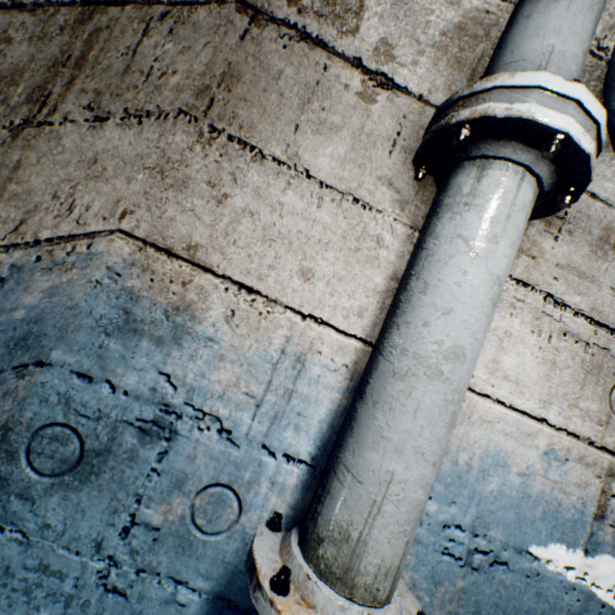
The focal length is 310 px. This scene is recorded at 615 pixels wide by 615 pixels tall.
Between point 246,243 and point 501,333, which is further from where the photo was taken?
point 501,333

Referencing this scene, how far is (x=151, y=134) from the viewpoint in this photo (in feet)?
2.46

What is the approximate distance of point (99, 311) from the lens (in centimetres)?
70

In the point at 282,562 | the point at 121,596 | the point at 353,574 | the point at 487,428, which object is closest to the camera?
the point at 353,574

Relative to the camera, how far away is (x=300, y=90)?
80cm

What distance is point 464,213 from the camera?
66 cm

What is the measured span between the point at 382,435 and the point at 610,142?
1067 mm

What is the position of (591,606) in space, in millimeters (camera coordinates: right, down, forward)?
(767, 808, 830)

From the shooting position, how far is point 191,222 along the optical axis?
2.45 feet

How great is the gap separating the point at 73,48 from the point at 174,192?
1.34 feet

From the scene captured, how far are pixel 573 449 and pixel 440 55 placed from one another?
1142 millimetres

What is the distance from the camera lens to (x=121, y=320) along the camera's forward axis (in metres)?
0.71

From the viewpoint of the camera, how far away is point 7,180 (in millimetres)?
695

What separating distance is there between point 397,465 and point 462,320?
0.31 meters

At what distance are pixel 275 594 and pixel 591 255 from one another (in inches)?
45.7

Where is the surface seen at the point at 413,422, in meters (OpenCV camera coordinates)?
(0.21, 0.22, 0.59)

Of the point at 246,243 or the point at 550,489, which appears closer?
the point at 246,243

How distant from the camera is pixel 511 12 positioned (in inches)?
32.1

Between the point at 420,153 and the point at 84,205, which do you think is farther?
the point at 420,153

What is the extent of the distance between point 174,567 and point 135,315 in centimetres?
57

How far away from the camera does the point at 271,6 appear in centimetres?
79

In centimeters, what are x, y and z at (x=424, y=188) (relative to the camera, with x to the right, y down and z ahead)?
(32, -32, 84)

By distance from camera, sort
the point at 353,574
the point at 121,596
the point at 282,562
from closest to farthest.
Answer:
the point at 353,574
the point at 282,562
the point at 121,596
